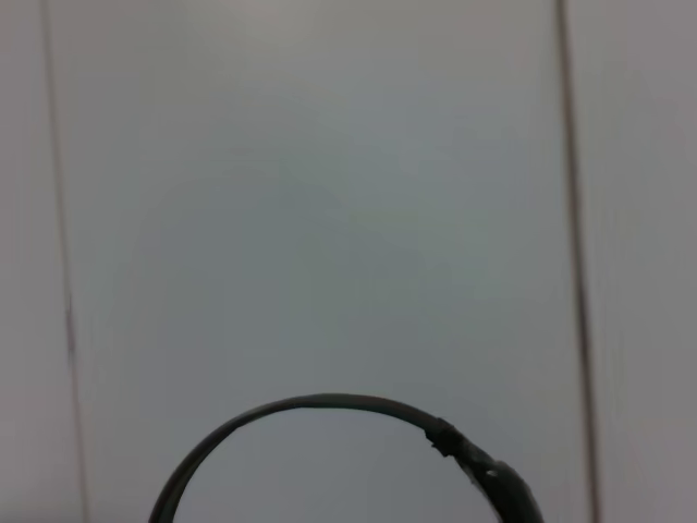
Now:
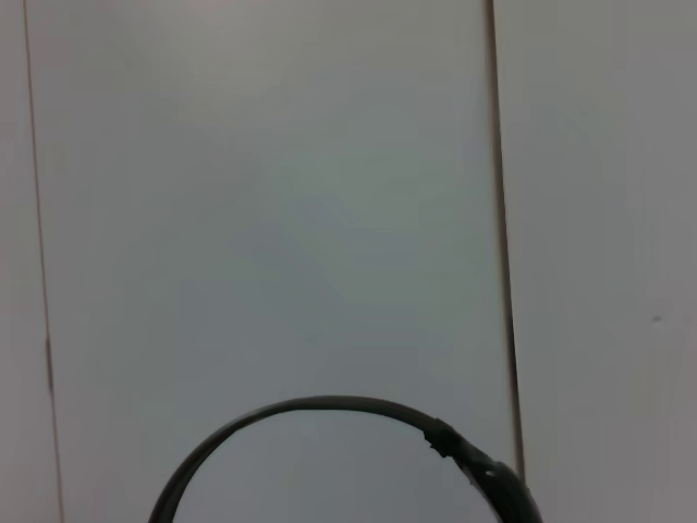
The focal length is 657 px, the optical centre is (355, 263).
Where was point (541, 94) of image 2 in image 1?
[617, 47]
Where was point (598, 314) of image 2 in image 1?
[673, 289]
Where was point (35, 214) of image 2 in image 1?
[49, 178]
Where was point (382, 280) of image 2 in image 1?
[429, 251]
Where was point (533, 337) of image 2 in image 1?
[598, 314]
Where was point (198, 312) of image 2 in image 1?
[225, 284]
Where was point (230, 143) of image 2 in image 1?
[263, 102]
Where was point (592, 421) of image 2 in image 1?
[662, 405]
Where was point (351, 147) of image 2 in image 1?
[398, 106]
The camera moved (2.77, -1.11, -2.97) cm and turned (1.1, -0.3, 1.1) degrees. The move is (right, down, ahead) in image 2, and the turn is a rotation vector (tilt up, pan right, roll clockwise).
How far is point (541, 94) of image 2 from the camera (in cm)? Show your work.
In image 1: (617, 47)
Lens distortion: small
With the camera's turn undone = (617, 47) rotated by (-1.1, 0.3, -1.1) degrees = (615, 55)
Shift in x = 615 − 541 = 74 px
Pixels from centre = 615 − 355 = 260 px
Depth = (focal length × move right − pixels from centre × move ahead) ÷ shift = (657 × 2.77 − 260 × (-2.97)) ÷ 74 = (1819.89 − (-772.2)) ÷ 74 = 2592.09 ÷ 74 = 35.0 cm
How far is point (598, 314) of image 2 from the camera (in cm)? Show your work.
In image 1: (673, 289)
Lens distortion: small
With the camera's turn undone = (673, 289) rotated by (-1.1, 0.3, -1.1) degrees = (678, 296)
Shift in x = 678 − 598 = 80 px
Pixels from centre = 678 − 355 = 323 px
Depth = (focal length × move right − pixels from centre × move ahead) ÷ shift = (657 × 2.77 − 323 × (-2.97)) ÷ 80 = (1819.89 − (-959.31)) ÷ 80 = 2779.2 ÷ 80 = 34.7 cm
